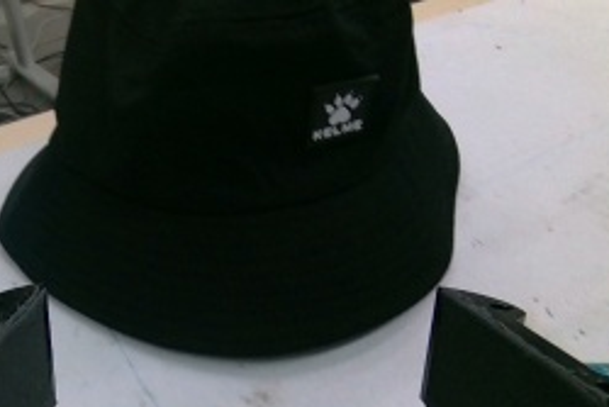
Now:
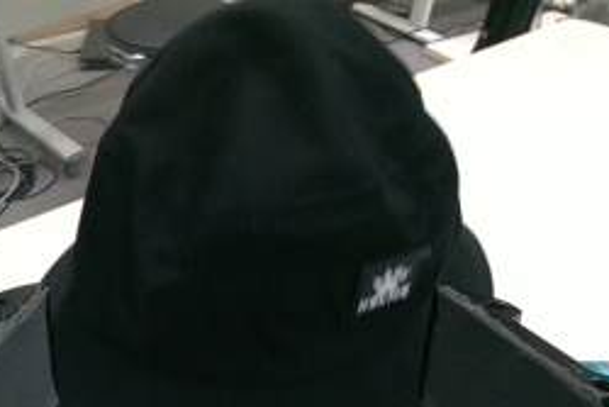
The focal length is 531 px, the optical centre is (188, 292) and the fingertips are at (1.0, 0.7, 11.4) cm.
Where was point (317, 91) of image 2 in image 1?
out of view
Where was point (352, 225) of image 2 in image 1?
[303, 43]
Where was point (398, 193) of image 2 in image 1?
[351, 23]
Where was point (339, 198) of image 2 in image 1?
[291, 16]
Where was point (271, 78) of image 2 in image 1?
out of view
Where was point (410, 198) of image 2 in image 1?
[363, 30]
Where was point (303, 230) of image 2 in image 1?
[258, 46]
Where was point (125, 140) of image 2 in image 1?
out of view
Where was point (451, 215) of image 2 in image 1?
[402, 54]
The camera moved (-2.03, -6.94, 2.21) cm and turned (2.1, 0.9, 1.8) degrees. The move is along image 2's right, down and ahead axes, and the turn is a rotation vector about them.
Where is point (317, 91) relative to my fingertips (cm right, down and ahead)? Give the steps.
In image 1: out of view, so can't triangulate
Depth by eye ≈ 19.4 cm
Right of the camera = (x - centre x) * depth / focal length = (317 - 188) * 19.4 / 531 = 4.7 cm
Down from the camera = (y - centre y) * depth / focal length = (91 - 292) * 19.4 / 531 = -7.3 cm
Offset = (right, down, depth) - fingertips = (4.7, -7.3, 19.4) - (1.0, 0.7, 11.4) = (3.7, -8.0, 8.0) cm
Is that point where the fingertips would close? no
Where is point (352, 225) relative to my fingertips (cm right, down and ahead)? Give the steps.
In image 1: (303, 43)
Lens distortion: small
With the camera's turn undone = (303, 43) rotated by (-2.1, -0.9, -1.8) degrees = (285, 64)
Shift in y = 64 - 225 = -161 px
Pixels from centre = 64 - 292 = -228 px
Depth = (focal length * move down - pixels from centre * move ahead) / shift = (531 * (-6.94) - (-228) * 2.21) / (-161) = (-3685.14 - (-503.88)) / (-161) = -3181.26 / (-161) = 19.8 cm
Right of the camera = (x - centre x) * depth / focal length = (352 - 188) * 19.8 / 531 = 6.1 cm
Down from the camera = (y - centre y) * depth / focal length = (225 - 292) * 19.8 / 531 = -2.5 cm
Offset = (right, down, depth) - fingertips = (6.1, -2.5, 19.8) - (1.0, 0.7, 11.4) = (5.1, -3.2, 8.4) cm
Is that point where the fingertips would close? no
